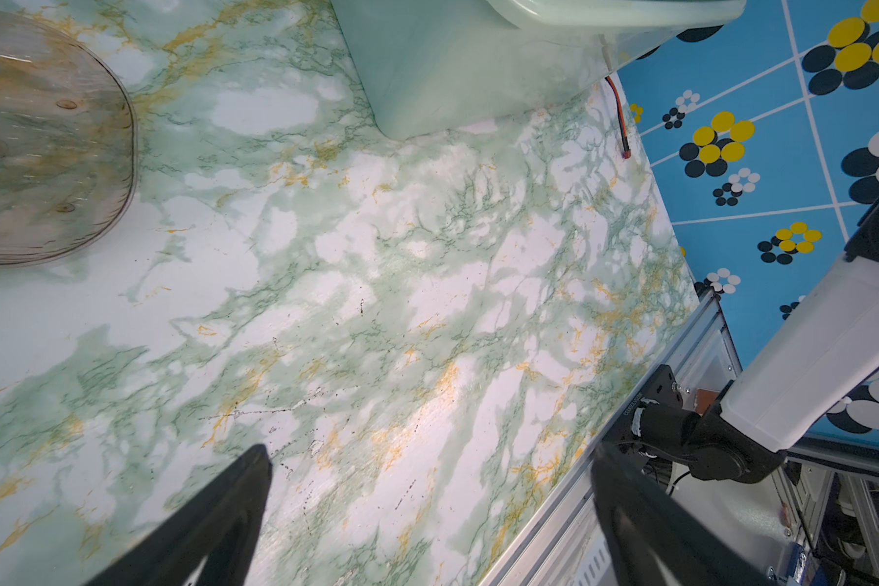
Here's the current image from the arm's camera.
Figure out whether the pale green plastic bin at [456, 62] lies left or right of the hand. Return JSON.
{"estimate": "right"}
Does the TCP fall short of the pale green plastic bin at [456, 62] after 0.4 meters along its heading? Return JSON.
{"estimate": false}
